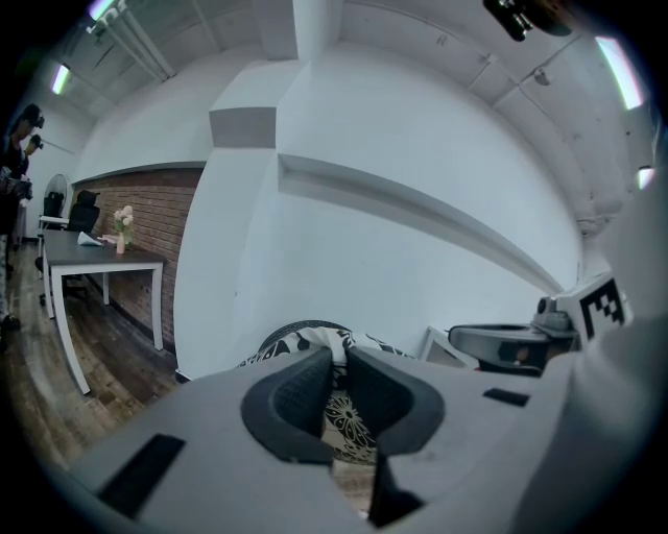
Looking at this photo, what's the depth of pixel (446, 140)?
The camera is 73.5 cm from pixel (446, 140).
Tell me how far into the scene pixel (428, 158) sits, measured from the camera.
About 72.5 cm.
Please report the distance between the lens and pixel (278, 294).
Close to 84.1 cm.
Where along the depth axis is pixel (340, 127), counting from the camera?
I'd estimate 68.5 cm.
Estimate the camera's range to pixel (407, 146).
Roughly 71.4 cm.
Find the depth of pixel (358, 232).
Maybe 86.7 cm.
